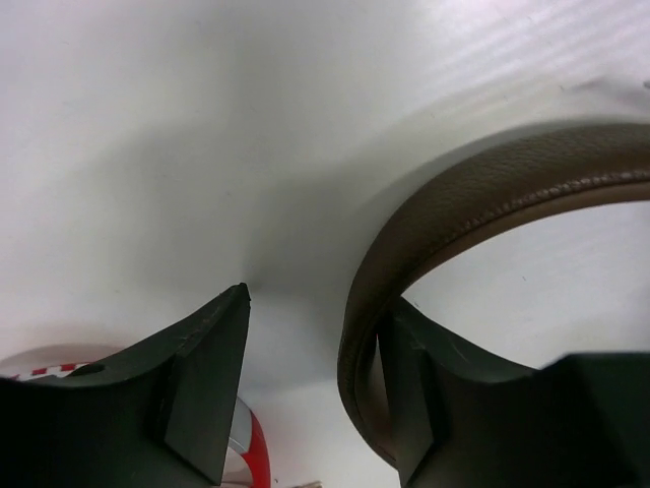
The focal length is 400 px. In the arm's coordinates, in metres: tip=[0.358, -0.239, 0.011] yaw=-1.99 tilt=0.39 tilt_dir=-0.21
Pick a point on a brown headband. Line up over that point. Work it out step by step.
Brown headband: at (526, 180)
Spot straight below the gripper: (311, 290)
Error right in the image ≈ 0.060 m
Error up in the image ≈ 0.053 m
Image right, in the arm's axes = (cos(yaw), sin(yaw)) = (cos(-1.99), sin(-1.99)) = (-0.407, -0.913)
Image up, in the arm's axes = (-sin(yaw), cos(yaw)) = (0.913, -0.407)
Move = error right · image right + error up · image up = 0.060 · (-0.407, -0.913) + 0.053 · (0.913, -0.407) = (0.024, -0.076) m
Goal = tip + move = (0.358, -0.239) + (0.024, -0.076) = (0.382, -0.315) m
Distance to move = √(0.024² + (-0.076)²) = 0.080 m
Lined up before the move (within 0.02 m)? 0.080 ≥ 0.02, so no
